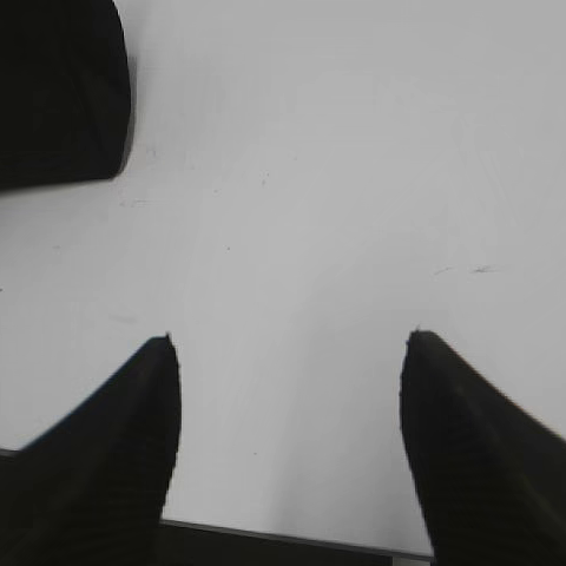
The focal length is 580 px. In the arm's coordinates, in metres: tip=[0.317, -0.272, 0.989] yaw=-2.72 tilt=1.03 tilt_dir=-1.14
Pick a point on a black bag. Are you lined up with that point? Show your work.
Black bag: pixel (39, 96)
Spot straight below the gripper: (294, 547)
Gap right in the image ~ -0.163 m
Gap up in the image ~ 0.263 m
Image right, in the arm's axes = (cos(yaw), sin(yaw)) = (cos(-2.72), sin(-2.72)) = (-0.912, -0.409)
Image up, in the arm's axes = (-sin(yaw), cos(yaw)) = (0.409, -0.912)
Move = gap right * image right + gap up * image up = -0.163 * (-0.912, -0.409) + 0.263 * (0.409, -0.912) = (0.256, -0.173) m
New position = tip + move = (0.317, -0.272) + (0.256, -0.173) = (0.573, -0.445) m
Distance to move = sqrt(0.256**2 + (-0.173)**2) = 0.309 m
Lined up (within 0.02 m)? 0.309 >= 0.02, so no
